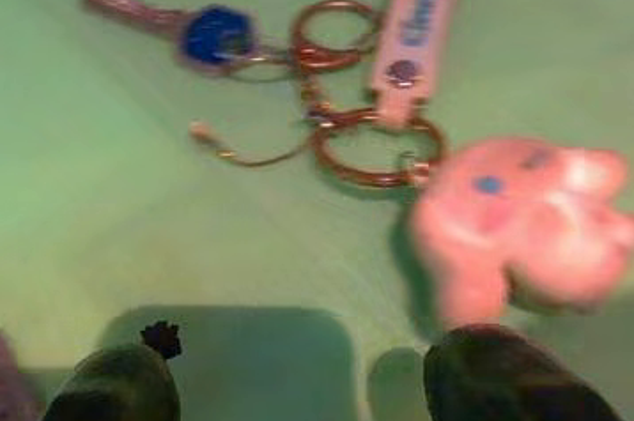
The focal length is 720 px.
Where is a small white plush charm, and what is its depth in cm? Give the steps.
Position in the image: (532, 221)
Edge pixels: (416, 242), (617, 208)
Apparent size = √((617 - 416)² + (242 - 208)²) = 204 px
Actual size ≈ 3.6 cm
Depth = focal length · actual size / apparent size = 720 · 3.6 / 204 = 12.7 cm
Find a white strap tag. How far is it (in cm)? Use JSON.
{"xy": [417, 2], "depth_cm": 17.2}
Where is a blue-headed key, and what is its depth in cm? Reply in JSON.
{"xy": [192, 32], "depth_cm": 17.4}
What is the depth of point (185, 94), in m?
0.177
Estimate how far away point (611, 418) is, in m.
0.074
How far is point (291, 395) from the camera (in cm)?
13.6
